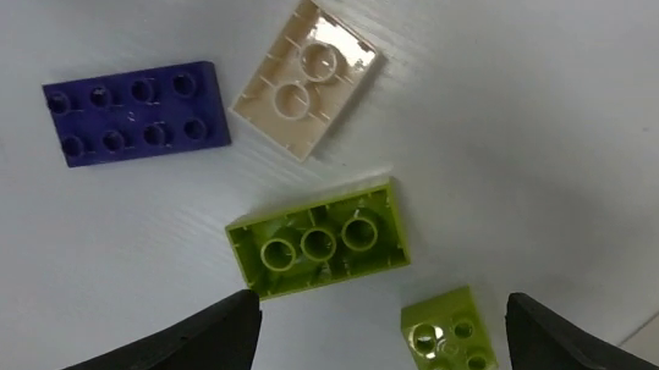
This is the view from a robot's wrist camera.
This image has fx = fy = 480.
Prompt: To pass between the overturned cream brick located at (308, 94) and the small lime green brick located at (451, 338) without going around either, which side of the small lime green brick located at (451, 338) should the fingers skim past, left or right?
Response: left

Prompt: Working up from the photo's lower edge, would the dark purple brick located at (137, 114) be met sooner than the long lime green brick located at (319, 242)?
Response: no

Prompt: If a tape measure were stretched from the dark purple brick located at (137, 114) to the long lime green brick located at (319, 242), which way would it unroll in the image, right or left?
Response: right

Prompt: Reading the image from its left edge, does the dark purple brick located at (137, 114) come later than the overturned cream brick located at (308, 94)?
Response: no

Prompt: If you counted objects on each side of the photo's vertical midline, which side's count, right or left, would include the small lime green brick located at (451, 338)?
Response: right

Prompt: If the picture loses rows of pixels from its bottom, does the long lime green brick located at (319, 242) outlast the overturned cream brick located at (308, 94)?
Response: no

